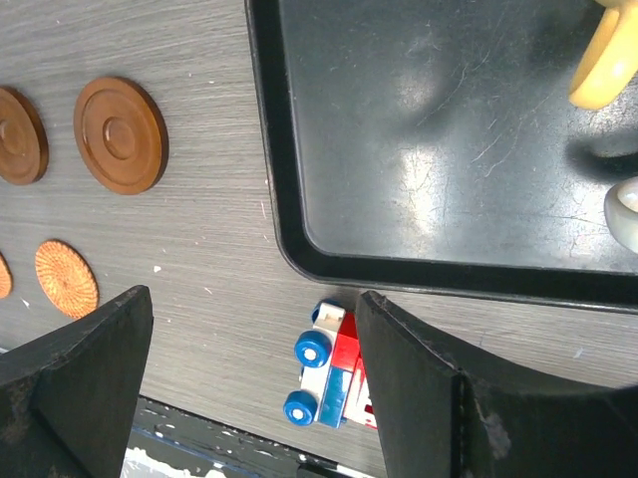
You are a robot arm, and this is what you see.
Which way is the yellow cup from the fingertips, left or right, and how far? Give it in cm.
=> 13.4 right
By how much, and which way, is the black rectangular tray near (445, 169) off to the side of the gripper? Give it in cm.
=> 12.7 right
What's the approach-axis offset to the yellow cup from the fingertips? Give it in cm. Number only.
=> 7.1
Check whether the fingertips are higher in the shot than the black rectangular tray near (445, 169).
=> no
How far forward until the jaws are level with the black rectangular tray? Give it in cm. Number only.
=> 14.2
